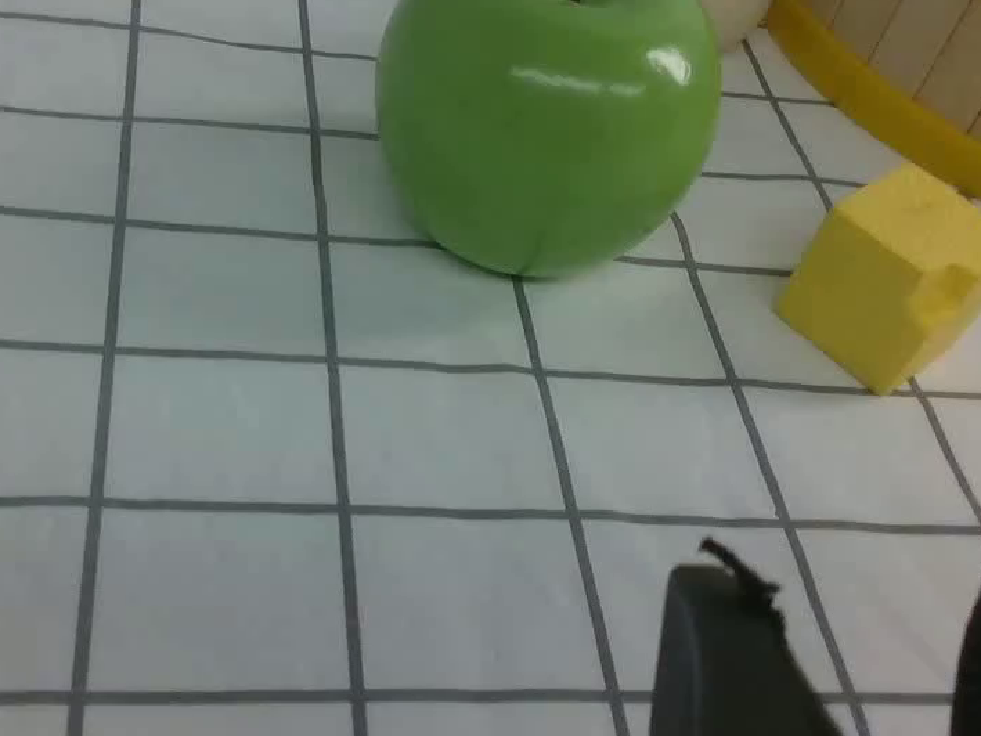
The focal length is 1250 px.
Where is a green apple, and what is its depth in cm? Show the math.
Location: (551, 57)
Edges: (381, 49), (705, 157)
Size in pixels = sqrt((705 - 381)^2 + (157 - 49)^2) = 342 px
Real size: about 7.5 cm
Depth = focal length * real size / size in pixels = 1250 * 7.5 / 342 = 27.4 cm
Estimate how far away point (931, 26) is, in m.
0.352
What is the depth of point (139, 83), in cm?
32.5
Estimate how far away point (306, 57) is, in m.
0.347
